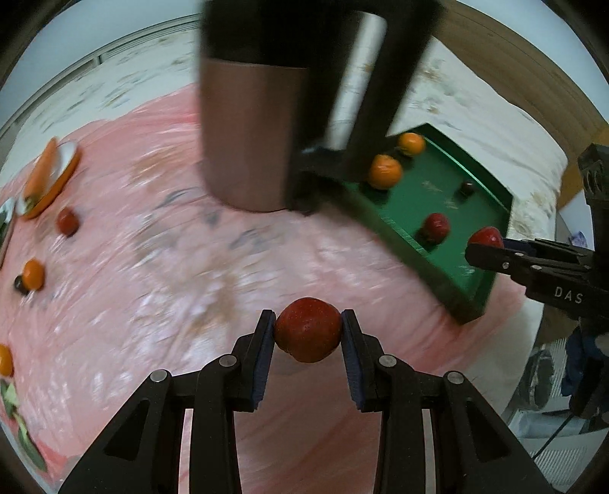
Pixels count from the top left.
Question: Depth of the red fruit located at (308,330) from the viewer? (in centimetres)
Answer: 10cm

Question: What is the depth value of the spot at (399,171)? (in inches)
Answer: 10in

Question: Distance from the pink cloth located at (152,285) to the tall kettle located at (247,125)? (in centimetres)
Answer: 15cm

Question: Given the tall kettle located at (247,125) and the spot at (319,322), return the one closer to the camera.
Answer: The spot at (319,322)

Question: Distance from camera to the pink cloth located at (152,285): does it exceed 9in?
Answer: No

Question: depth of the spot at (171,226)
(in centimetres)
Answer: 20cm

